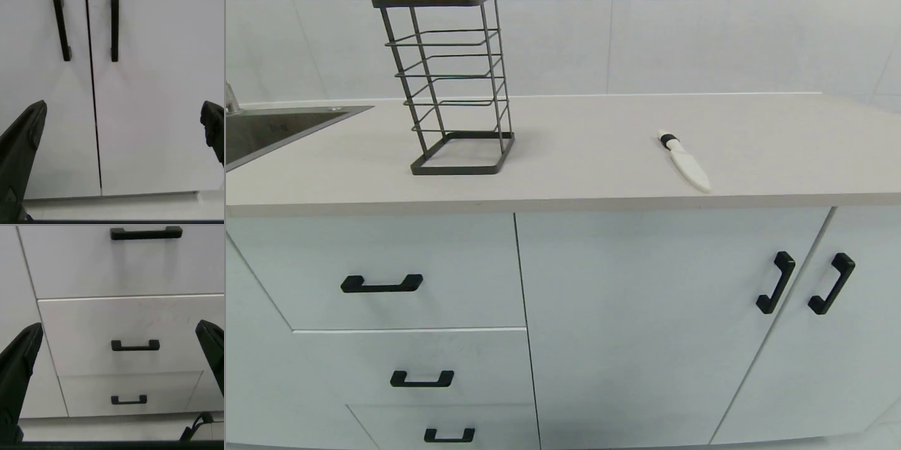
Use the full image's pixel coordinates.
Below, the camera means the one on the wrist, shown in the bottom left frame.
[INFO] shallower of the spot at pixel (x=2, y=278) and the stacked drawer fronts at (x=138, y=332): the spot at pixel (x=2, y=278)
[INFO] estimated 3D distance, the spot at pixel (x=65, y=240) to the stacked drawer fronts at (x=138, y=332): 8.7 inches
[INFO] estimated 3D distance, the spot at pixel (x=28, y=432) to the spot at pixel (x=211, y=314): 25.4 inches
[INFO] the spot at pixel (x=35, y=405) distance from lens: 22.8 inches
